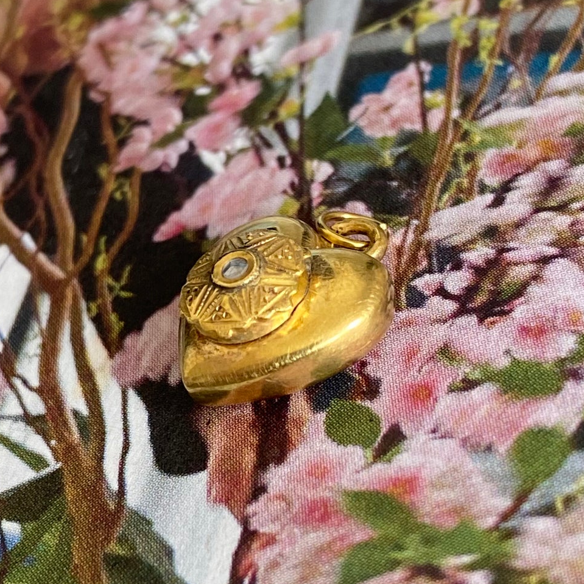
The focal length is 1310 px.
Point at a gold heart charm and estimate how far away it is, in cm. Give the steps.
Pixel: (283, 306)
Edge pixels: (181, 368), (386, 241)
Apparent size = sqrt((386 - 181)^2 + (368 - 241)^2) = 241 px
Real size ≈ 1.5 cm
Distance from the camera = focal length * real size / apparent size = 1310 * 1.5 / 241 = 8.2 cm
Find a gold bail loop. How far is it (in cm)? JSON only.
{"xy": [353, 227], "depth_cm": 8.7}
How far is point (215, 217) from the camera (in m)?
0.094
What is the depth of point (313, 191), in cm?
9.3
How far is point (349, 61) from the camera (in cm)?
9.9
